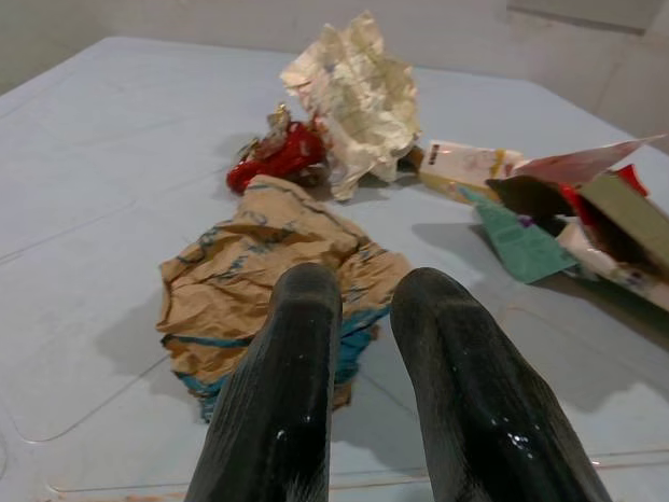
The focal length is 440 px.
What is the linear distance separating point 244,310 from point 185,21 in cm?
83.9

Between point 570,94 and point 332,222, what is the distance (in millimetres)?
883

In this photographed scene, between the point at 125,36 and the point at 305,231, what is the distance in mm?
845

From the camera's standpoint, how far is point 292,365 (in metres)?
0.062

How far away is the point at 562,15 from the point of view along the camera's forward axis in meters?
0.821

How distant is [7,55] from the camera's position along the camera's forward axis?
0.829 m

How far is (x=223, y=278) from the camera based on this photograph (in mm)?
170

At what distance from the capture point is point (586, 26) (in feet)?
2.729

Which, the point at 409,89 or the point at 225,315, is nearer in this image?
the point at 225,315

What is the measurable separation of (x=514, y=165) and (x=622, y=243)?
120 millimetres

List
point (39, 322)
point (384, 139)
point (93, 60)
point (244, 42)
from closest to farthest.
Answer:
point (39, 322)
point (384, 139)
point (93, 60)
point (244, 42)

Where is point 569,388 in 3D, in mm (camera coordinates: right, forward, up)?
(110, 203, -65)

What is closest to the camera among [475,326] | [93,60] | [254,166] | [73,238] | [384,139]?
[475,326]

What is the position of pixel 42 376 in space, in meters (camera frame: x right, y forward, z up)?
(-0.111, 0.166, -0.048)

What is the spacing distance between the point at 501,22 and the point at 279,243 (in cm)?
83.9

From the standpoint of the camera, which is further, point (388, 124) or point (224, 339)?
point (388, 124)

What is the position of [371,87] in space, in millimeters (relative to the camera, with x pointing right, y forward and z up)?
(30, 353, 132)

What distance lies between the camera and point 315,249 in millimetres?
192

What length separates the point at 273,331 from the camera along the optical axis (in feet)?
0.230

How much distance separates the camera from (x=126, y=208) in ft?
0.892

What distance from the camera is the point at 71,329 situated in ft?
0.614

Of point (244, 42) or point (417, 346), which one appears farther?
point (244, 42)

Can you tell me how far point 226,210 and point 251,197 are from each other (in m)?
0.071
